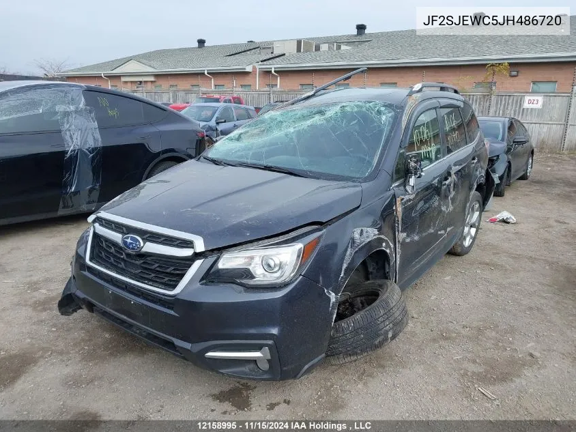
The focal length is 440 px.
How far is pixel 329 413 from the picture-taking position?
2479 mm

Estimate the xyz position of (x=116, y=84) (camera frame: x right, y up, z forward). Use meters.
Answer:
(-13.12, 10.01, 33.65)

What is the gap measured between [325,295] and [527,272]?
3261 mm

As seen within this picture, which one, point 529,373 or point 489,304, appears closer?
point 529,373

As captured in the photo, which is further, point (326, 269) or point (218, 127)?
point (218, 127)

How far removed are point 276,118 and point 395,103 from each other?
3.46ft

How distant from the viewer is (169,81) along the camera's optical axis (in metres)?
30.5

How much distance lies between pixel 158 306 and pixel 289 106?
240 cm

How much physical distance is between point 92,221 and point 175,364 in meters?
1.06

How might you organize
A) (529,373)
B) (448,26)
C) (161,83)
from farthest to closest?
(161,83), (448,26), (529,373)

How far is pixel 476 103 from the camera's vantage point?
56.0 ft

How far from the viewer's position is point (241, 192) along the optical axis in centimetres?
273

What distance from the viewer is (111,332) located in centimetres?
321

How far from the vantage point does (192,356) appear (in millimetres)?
2269

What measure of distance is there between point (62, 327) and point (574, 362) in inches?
145

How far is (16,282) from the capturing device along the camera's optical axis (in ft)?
13.1

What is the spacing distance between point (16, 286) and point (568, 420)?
4.27 meters

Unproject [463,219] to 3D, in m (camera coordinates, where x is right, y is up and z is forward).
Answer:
(1.79, -0.04, 4.51)

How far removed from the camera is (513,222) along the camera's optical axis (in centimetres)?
658

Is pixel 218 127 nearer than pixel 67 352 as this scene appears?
No

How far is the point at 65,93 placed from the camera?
5.21 metres

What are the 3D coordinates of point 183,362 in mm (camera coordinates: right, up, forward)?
(-684, -960, 2892)

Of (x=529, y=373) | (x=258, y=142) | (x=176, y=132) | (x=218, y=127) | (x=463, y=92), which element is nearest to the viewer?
(x=529, y=373)
